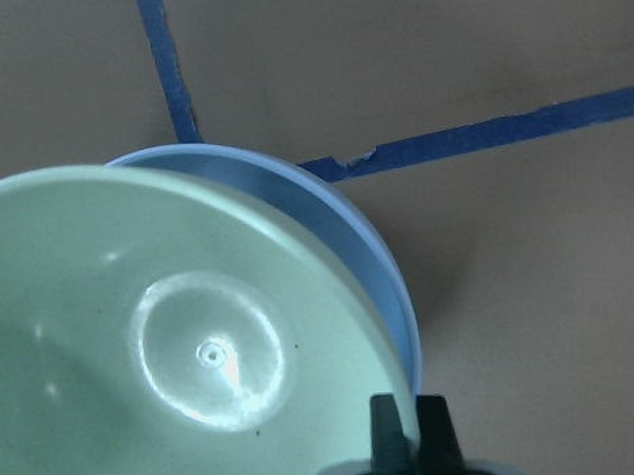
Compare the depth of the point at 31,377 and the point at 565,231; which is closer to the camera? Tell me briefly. The point at 31,377 is nearer.
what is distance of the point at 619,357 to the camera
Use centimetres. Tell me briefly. Roughly 22.5 centimeters.
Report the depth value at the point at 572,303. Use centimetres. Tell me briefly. I'd say 22.4 centimeters.
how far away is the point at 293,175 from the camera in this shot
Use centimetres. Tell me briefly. Estimated at 21.8 centimeters.
